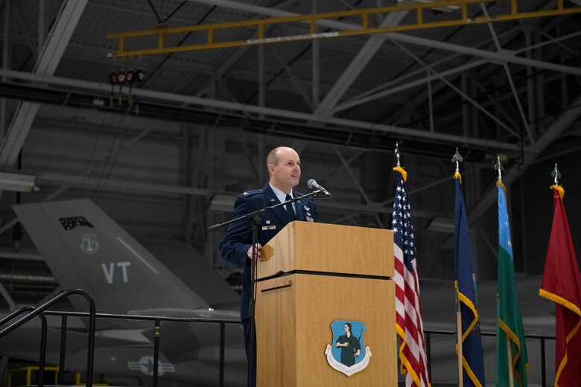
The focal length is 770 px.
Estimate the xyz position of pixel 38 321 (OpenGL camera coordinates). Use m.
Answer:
(-4.11, -2.08, -12.52)

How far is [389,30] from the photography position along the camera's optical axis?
477 inches

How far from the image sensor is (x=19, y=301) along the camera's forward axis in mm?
19516

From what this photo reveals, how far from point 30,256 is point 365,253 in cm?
1547

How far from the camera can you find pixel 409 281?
6.45 metres

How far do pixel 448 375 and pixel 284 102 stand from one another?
36.5 feet

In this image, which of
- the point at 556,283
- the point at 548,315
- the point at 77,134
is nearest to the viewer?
the point at 556,283

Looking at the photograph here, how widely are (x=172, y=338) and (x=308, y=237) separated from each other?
7269 mm

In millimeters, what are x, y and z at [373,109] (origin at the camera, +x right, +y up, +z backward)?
(2304, 2325, -21312)

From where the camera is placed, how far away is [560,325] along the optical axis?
19.2 feet

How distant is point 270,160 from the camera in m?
4.22

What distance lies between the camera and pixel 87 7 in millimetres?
14625

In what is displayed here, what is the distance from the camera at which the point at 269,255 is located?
3.88 m

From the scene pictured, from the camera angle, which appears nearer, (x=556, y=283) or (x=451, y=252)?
(x=556, y=283)

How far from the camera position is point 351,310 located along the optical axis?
3.62 metres

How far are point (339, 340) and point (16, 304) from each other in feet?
53.5

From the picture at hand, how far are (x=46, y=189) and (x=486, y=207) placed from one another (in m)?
10.7

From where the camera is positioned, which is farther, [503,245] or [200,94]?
[200,94]

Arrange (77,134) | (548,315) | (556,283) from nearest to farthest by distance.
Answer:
(556,283) → (548,315) → (77,134)

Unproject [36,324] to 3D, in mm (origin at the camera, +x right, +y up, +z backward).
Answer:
(-3922, -2027, -11844)

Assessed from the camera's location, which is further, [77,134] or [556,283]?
[77,134]

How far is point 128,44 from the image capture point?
15602mm

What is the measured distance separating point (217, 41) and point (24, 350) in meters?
7.99
